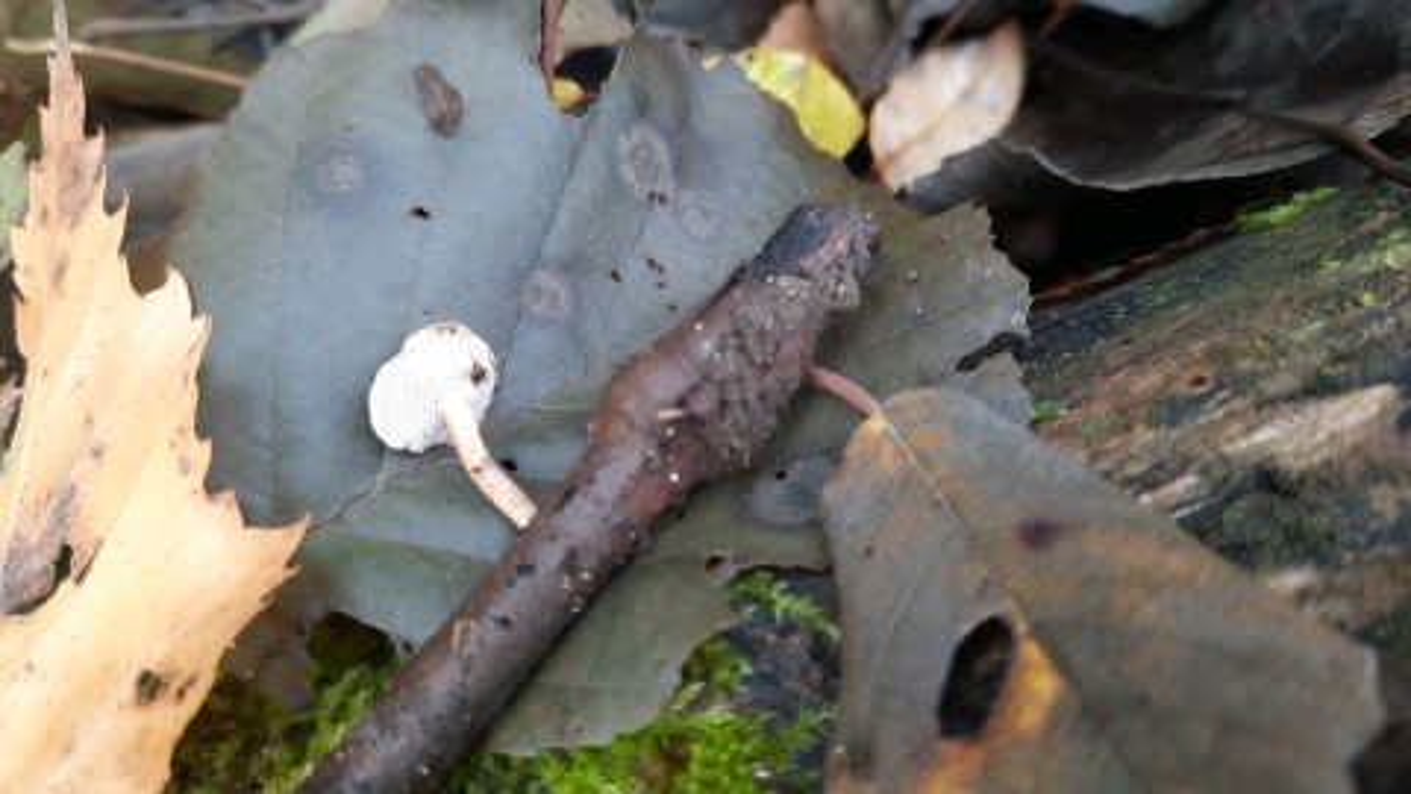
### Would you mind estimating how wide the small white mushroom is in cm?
0.9

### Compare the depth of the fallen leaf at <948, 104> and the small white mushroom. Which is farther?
fallen leaf

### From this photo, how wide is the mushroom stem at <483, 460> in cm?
0.2

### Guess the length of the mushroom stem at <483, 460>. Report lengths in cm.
1.0

